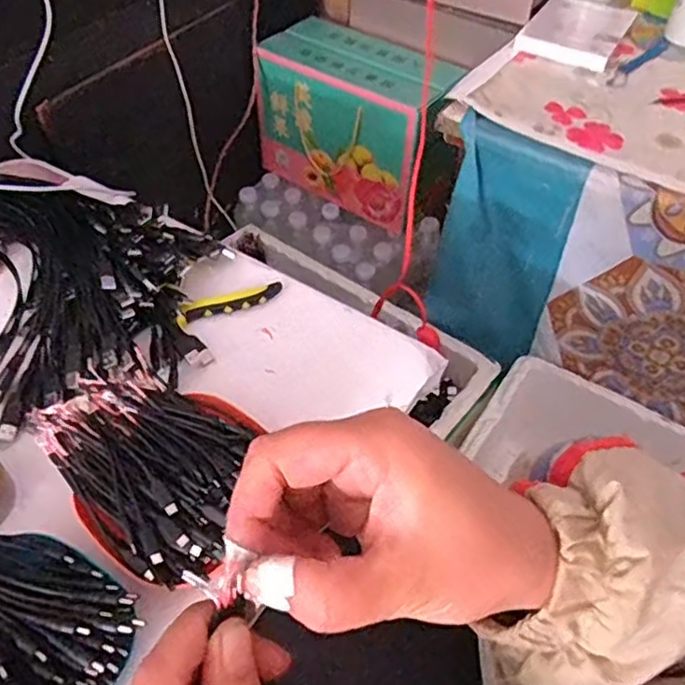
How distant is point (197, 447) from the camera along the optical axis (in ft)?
1.524

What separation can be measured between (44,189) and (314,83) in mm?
504

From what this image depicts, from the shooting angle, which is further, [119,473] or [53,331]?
[53,331]

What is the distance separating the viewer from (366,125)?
1.031m

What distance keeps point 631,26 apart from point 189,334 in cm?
80.0

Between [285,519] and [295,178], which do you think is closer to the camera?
[285,519]

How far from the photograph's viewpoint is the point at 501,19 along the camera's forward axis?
0.963 metres

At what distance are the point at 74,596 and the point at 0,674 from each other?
0.180 ft

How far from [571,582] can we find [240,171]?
1.084 metres

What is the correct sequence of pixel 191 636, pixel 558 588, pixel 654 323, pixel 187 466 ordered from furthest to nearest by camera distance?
pixel 654 323 → pixel 187 466 → pixel 558 588 → pixel 191 636

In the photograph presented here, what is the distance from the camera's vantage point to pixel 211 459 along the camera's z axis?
1.508 ft

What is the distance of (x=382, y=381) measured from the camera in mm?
568

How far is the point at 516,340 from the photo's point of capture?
0.970 metres

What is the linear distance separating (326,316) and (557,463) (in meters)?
0.352

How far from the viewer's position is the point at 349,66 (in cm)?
102.0

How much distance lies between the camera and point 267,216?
1.186 meters

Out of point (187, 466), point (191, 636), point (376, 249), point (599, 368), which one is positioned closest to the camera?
point (191, 636)

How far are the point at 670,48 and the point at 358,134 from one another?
458 millimetres

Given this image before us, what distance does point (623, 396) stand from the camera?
0.930m

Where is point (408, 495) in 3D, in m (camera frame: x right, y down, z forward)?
(0.022, 0.052, 0.226)

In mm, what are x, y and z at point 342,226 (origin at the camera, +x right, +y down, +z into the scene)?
(-1, -202, 1146)

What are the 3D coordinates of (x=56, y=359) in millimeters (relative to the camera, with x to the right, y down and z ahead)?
(-245, 15, 560)

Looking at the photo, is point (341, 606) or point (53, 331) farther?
point (53, 331)
